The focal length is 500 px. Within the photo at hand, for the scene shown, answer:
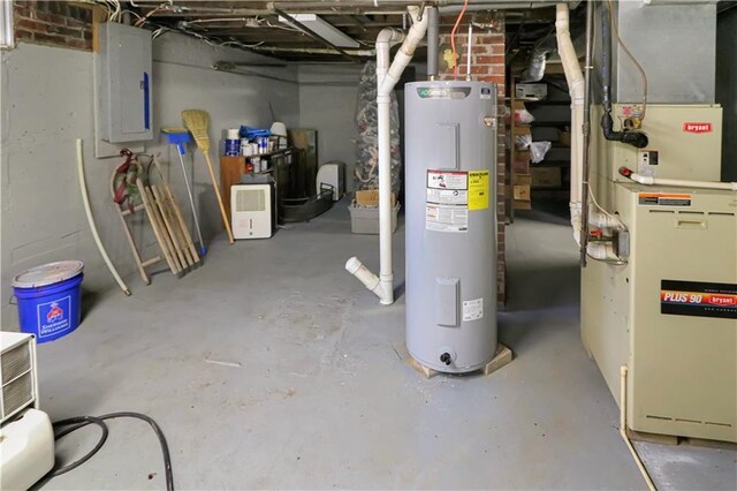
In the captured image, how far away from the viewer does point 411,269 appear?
269 centimetres

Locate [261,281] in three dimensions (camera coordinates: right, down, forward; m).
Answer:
(-0.91, 0.31, 4.30)

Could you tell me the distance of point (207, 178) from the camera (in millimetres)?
5773

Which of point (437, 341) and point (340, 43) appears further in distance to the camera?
point (340, 43)

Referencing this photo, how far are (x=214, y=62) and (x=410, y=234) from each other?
4.13m

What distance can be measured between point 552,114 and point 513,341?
6.59 metres

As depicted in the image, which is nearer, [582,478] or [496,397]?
[582,478]

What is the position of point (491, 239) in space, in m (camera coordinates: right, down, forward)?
(0.63, -0.03, 2.57)

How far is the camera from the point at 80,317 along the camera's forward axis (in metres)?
3.44

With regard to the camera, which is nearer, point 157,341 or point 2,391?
point 2,391

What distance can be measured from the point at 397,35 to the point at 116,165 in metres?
2.52

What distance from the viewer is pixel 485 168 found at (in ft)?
8.09

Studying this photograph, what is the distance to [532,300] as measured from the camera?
3828 millimetres

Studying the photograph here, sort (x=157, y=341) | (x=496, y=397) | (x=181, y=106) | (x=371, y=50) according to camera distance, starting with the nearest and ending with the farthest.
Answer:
(x=496, y=397), (x=157, y=341), (x=181, y=106), (x=371, y=50)

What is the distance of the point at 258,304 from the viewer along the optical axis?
12.4 feet

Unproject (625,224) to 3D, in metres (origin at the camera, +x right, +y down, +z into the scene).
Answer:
(1.07, -0.09, 2.10)

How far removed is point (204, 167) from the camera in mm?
5672

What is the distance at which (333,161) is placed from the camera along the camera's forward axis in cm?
877

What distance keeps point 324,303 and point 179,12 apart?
255 centimetres

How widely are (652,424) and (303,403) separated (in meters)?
1.54

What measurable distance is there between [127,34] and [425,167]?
2970 millimetres

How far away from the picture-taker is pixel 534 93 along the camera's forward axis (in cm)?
779

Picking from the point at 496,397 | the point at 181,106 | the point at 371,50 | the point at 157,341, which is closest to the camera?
the point at 496,397
